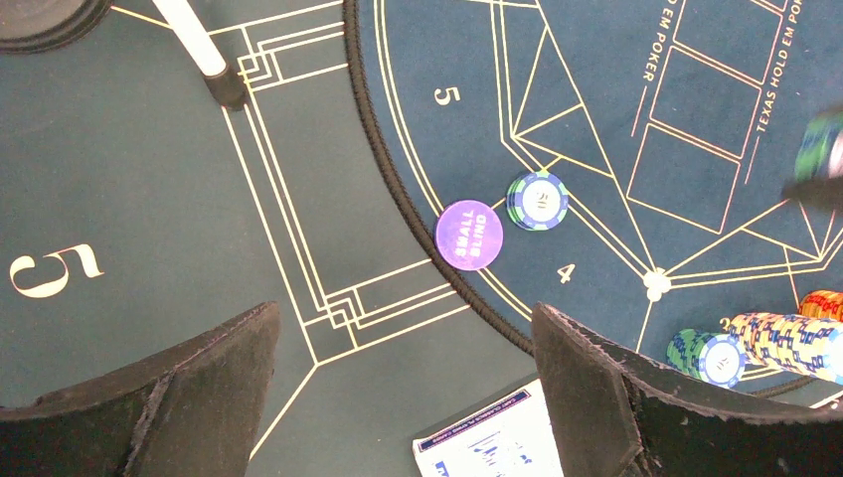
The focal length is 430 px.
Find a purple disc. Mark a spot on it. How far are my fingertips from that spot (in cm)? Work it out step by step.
Where the fingertips would meet: at (405, 312), depth ≈ 14.8 cm
Purple disc: at (469, 231), depth ≈ 28.8 cm
Forward = object depth - fingertip depth = 28.8 - 14.8 = 14.0 cm
Right of the fingertips ≈ 3.6 cm
Down from the fingertips ≈ -3.2 cm
Total distance = sqrt(forward^2 + right^2 + down^2) = sqrt(14.0^2 + 3.6^2 + (-3.2)^2) = 14.8 cm
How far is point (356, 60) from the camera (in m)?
0.276
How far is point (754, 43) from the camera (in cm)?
33.6
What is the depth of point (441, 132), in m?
0.287
